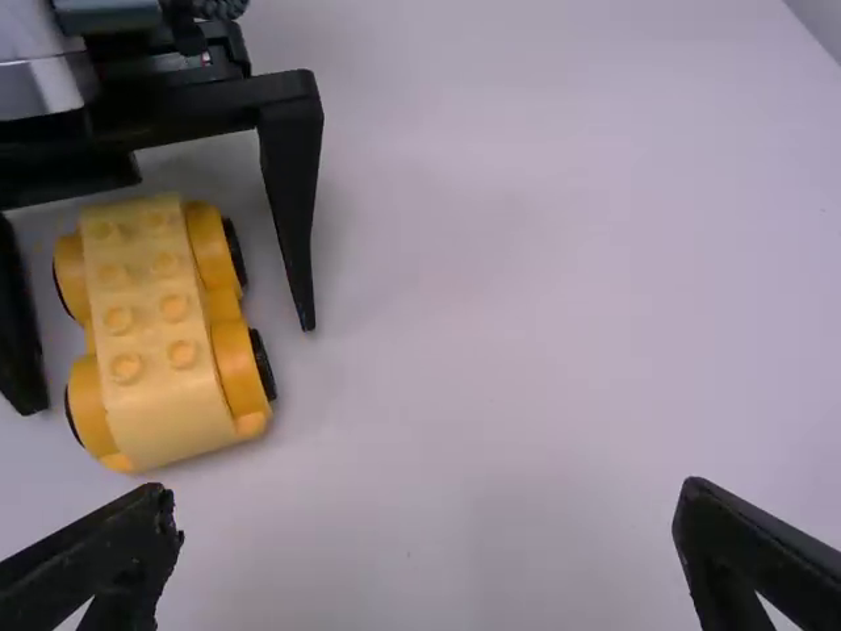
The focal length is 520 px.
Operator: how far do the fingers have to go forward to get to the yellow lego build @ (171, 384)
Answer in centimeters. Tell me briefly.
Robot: 5.7 centimeters forward.
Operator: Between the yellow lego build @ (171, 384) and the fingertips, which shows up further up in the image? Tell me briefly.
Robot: In the image, the yellow lego build @ (171, 384) appears further up.
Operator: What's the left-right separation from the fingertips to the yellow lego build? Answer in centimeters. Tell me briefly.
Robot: Probably 7.5 centimeters left.
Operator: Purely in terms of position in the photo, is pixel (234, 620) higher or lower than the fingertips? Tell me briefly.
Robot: Pixel (234, 620) is lower in the photo.
